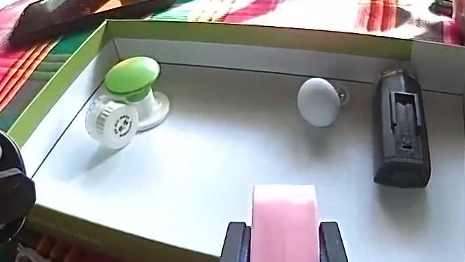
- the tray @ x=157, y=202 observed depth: 21 cm
